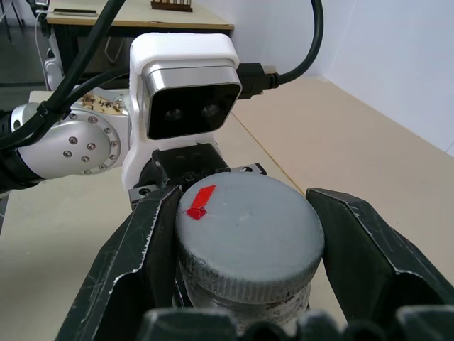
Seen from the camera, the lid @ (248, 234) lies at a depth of 3.2 inches.
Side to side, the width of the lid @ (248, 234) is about 1.7 inches.
